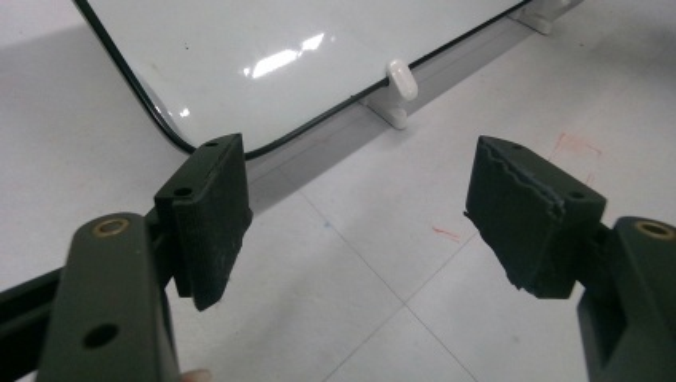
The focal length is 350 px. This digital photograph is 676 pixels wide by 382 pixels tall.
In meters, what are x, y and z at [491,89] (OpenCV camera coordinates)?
(0.104, -0.069, 0.233)

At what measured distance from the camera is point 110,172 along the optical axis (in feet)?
0.569

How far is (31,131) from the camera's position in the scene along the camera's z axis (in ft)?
0.605

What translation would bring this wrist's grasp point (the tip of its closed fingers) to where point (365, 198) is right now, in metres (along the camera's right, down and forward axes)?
(0.009, 0.008, 0.069)

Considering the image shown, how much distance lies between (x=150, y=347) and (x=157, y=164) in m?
0.149

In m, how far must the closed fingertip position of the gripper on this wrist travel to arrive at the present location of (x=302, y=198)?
0.070

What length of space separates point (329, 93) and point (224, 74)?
0.048m

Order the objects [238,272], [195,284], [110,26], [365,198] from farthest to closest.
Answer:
[365,198], [238,272], [110,26], [195,284]

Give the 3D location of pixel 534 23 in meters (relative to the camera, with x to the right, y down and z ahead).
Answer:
(0.156, -0.134, 0.273)

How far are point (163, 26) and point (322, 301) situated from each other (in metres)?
0.126

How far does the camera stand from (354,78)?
0.171m

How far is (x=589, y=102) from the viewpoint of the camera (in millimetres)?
233

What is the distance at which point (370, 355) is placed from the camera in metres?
0.135

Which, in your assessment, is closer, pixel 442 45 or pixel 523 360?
pixel 523 360

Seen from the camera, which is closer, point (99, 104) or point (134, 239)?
point (134, 239)

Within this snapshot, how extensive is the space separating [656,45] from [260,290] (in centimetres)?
36.0

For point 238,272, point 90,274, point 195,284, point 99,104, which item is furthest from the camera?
point 99,104

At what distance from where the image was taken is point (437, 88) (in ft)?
0.750

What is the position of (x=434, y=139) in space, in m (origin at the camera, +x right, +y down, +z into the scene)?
(0.056, -0.031, 0.203)

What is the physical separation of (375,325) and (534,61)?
0.230 meters

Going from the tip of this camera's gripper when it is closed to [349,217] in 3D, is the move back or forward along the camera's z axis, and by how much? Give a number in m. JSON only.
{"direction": "forward", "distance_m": 0.062}

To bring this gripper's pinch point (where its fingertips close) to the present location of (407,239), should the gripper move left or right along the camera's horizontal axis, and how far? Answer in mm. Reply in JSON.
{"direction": "right", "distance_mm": 28}

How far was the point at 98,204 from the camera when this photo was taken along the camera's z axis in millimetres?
163

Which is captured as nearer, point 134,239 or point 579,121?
point 134,239

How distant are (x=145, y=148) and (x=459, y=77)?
0.201 m

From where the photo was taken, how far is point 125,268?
0.064 metres

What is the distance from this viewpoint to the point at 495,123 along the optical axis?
8.45 inches
